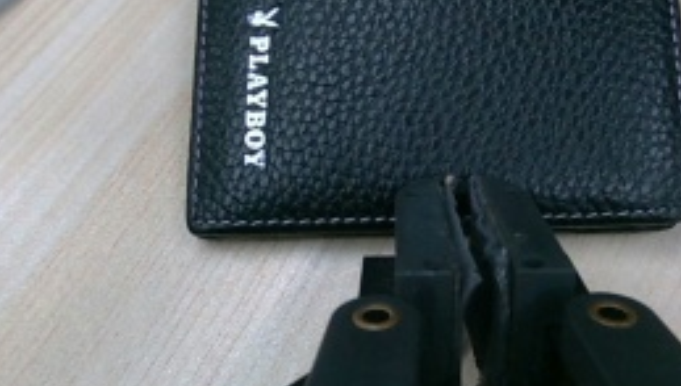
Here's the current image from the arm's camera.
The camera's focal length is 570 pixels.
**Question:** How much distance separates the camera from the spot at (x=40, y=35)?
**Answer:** Approximately 14.7 cm

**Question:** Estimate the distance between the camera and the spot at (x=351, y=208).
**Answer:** Approximately 9.8 cm

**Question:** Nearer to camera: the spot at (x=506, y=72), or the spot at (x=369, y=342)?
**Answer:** The spot at (x=369, y=342)

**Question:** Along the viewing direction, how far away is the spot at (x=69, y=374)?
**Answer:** Approximately 11.4 cm

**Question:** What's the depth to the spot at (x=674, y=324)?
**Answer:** Approximately 10.2 cm

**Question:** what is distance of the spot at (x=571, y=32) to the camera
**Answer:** Approximately 9.7 cm

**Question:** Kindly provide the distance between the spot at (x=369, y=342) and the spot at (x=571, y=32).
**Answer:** Approximately 6.8 cm

